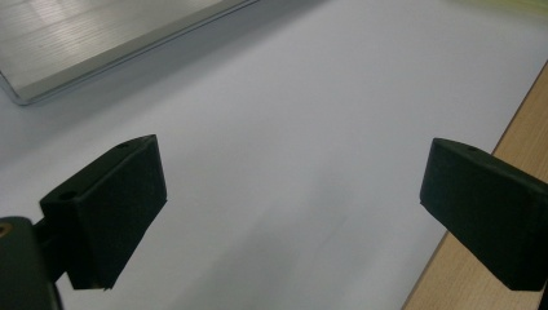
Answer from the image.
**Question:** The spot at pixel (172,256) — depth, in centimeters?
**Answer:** 13.9

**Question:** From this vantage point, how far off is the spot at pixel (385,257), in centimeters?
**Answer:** 14.3

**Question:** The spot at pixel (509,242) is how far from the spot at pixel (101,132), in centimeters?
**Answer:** 21.0

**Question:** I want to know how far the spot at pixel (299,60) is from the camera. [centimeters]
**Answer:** 23.6

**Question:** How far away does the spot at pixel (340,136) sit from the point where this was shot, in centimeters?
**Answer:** 19.0

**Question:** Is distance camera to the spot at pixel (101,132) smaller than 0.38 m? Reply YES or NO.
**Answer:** YES

